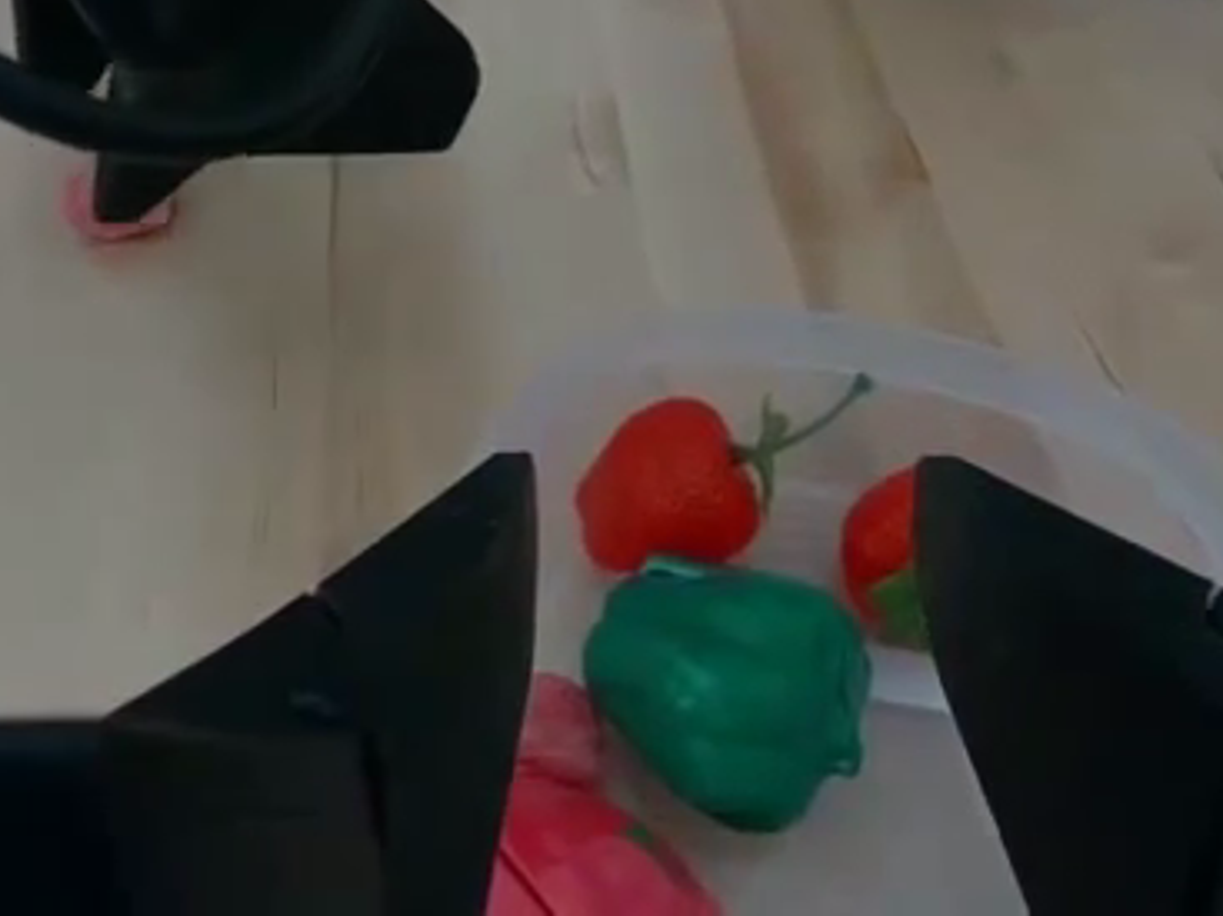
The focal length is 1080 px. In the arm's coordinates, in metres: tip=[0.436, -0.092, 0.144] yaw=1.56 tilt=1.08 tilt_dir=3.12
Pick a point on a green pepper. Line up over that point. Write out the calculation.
Green pepper: pixel (718, 684)
Where the gripper would land: (675, 834)
Gap right in the picture: about 0.008 m
Gap up in the picture: about 0.024 m
Picture right, in the arm's axes = (cos(yaw), sin(yaw)) = (cos(1.56), sin(1.56)) = (0.011, 1.000)
Picture up, in the arm's axes = (-sin(yaw), cos(yaw)) = (-1.000, 0.011)
Move = gap right * picture right + gap up * picture up = 0.008 * (0.011, 1.000) + 0.024 * (-1.000, 0.011) = (-0.024, 0.008) m
Target = tip + move = (0.436, -0.092) + (-0.024, 0.008) = (0.412, -0.084) m
Distance to move = sqrt((-0.024)^2 + 0.008^2) = 0.025 m
Already lined up (within 0.02 m)? 0.025 >= 0.02, so no
